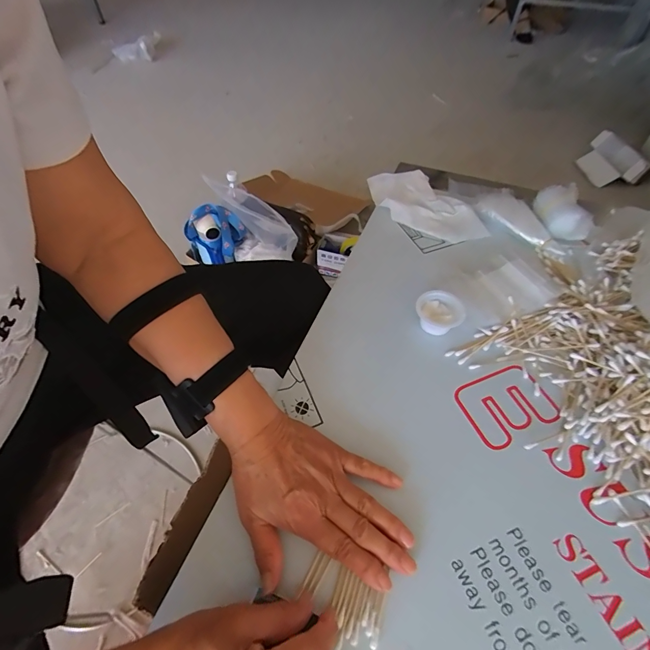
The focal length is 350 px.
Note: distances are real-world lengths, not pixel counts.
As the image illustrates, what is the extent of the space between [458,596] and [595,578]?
0.362 ft

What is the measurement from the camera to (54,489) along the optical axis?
1.168 ft

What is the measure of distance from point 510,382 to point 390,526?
7.80 inches

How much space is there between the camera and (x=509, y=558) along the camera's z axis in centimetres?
29.0

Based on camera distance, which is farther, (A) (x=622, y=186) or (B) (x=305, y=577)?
(A) (x=622, y=186)

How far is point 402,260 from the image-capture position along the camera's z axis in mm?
509

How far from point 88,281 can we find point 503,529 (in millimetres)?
393

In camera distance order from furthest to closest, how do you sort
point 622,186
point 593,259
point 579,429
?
point 622,186 > point 593,259 > point 579,429

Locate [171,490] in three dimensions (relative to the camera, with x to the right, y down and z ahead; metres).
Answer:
(-0.320, 0.345, 0.741)

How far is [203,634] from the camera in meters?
0.216

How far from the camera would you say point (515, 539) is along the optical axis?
295 millimetres

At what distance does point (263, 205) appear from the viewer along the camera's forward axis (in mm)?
804

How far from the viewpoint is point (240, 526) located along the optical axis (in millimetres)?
297

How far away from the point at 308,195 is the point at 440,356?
1079 mm

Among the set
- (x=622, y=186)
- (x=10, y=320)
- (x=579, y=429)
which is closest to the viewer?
(x=10, y=320)

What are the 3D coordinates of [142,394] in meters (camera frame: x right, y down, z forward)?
(-0.203, 0.077, 0.395)

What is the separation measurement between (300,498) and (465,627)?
153 millimetres

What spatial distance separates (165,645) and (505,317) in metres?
0.422

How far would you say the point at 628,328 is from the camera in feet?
1.253

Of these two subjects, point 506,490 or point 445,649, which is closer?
point 445,649

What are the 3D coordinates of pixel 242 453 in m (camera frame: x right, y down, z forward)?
(-0.070, 0.109, 0.301)

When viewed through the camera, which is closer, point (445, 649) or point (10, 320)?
point (10, 320)

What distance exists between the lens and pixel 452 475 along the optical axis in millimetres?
329
